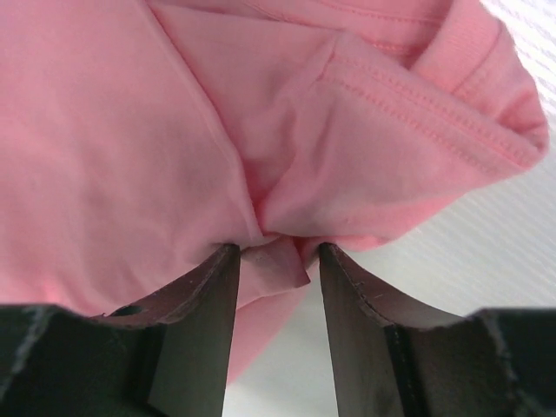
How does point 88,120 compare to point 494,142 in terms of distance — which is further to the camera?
point 88,120

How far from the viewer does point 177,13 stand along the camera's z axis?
0.370ft

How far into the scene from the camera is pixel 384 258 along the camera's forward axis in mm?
147

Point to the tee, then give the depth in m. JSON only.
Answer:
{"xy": [156, 130], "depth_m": 0.135}

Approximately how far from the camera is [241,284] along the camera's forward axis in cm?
15.8

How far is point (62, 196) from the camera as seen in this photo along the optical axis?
158mm

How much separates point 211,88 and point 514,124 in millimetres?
102

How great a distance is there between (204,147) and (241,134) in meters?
0.02

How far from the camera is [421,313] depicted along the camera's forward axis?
0.233 ft

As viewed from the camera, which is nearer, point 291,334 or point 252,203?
point 252,203

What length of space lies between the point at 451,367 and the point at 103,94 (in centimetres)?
14.2

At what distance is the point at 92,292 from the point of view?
0.18 m

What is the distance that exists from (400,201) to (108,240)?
136 mm

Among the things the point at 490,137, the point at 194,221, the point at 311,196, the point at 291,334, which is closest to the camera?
the point at 490,137

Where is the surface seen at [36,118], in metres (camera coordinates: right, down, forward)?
(-0.102, -0.038, 0.140)

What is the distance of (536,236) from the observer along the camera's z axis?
12.9 cm

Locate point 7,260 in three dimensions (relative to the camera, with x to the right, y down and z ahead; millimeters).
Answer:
(-150, 27, 183)

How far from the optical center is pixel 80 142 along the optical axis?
14.2 cm
